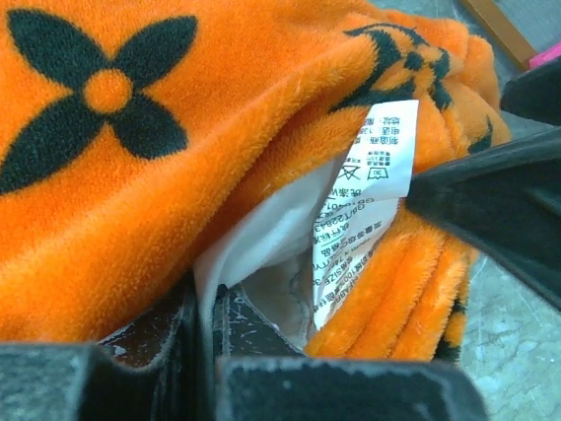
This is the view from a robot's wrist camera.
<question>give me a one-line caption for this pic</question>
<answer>A gripper's view of orange plush fabric with black flower shapes and a printed care tag.</answer>
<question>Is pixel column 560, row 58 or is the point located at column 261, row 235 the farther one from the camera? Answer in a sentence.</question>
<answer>In this photo, of pixel column 560, row 58 and the point located at column 261, row 235, the more distant one is pixel column 560, row 58.</answer>
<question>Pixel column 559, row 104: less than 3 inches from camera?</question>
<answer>no</answer>
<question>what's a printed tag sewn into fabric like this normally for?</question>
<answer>It gives washing and care instructions along with product details.</answer>
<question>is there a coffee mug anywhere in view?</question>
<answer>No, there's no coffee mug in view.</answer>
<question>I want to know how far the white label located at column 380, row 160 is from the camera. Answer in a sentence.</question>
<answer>The white label located at column 380, row 160 is at a depth of 5.0 inches.</answer>
